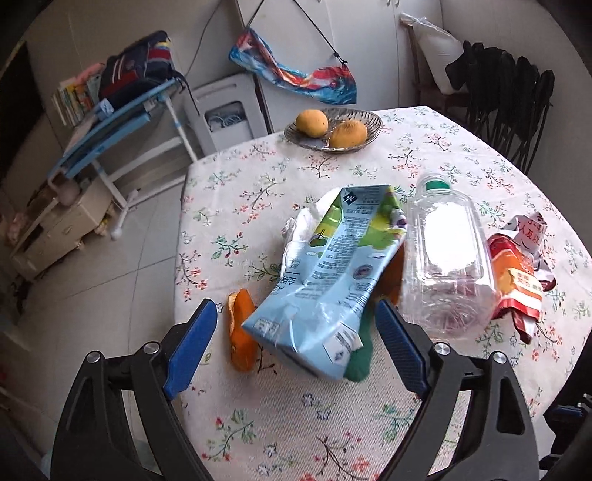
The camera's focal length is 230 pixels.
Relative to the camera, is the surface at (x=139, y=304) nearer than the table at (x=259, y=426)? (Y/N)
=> N
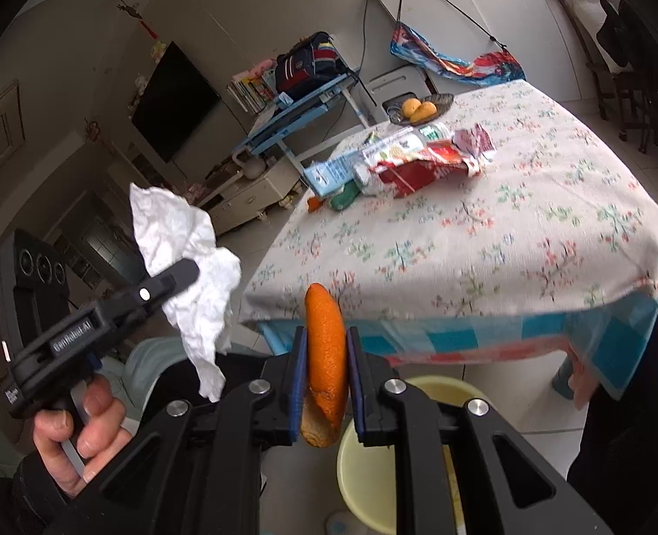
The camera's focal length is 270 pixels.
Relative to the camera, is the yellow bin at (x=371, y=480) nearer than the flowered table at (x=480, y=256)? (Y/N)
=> N
